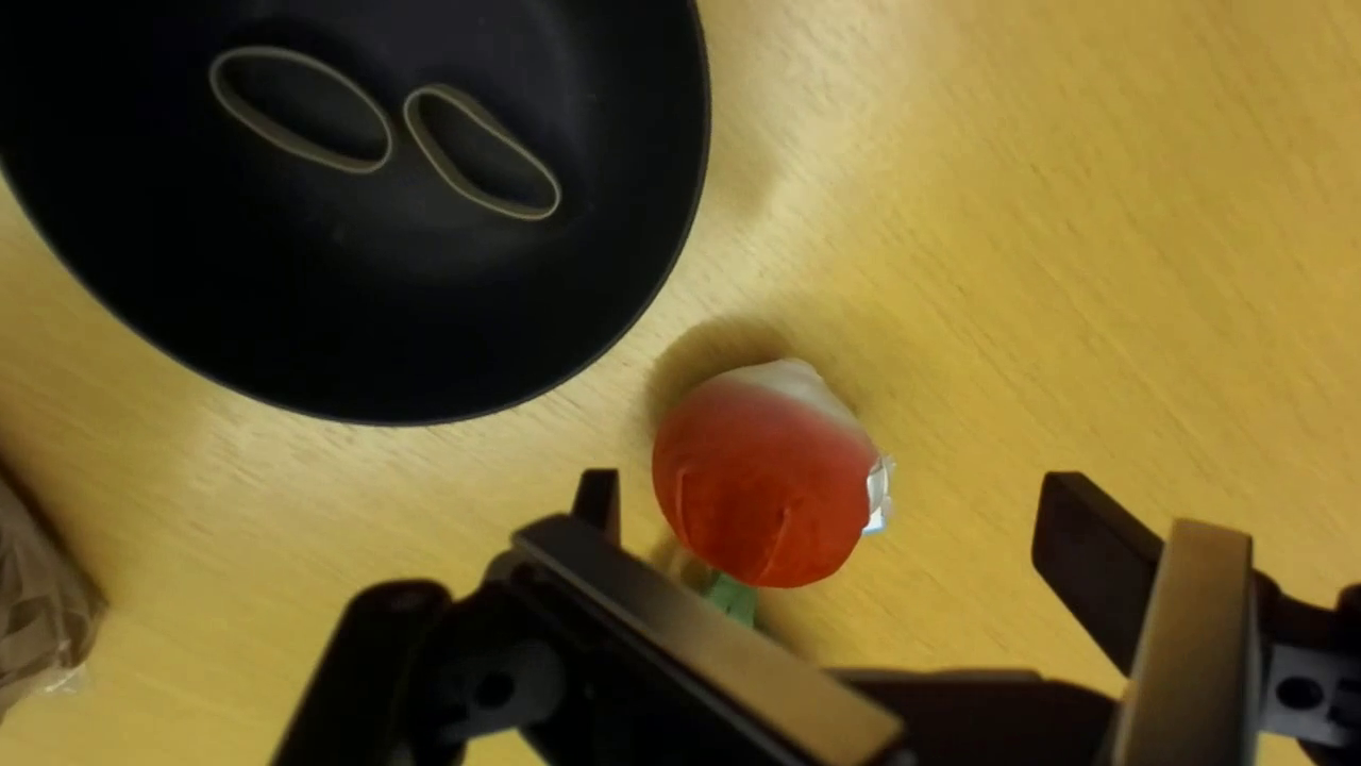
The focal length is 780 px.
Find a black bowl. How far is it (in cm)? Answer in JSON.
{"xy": [375, 304], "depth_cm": 25.5}
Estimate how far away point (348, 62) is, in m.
0.235
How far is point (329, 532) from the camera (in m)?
0.314
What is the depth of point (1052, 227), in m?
0.290
